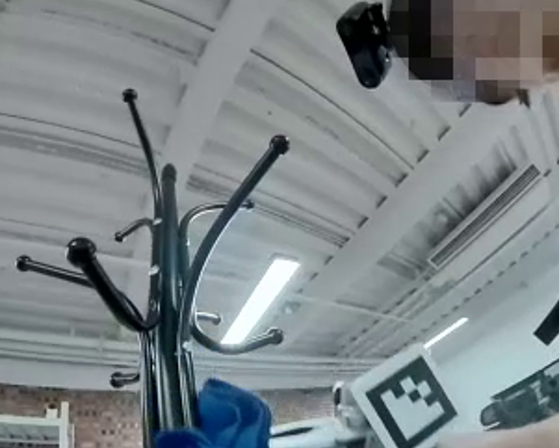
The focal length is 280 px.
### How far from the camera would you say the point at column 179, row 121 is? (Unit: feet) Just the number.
5.0

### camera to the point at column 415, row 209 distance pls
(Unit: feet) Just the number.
7.1

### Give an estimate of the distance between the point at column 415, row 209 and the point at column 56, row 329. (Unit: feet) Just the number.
11.6

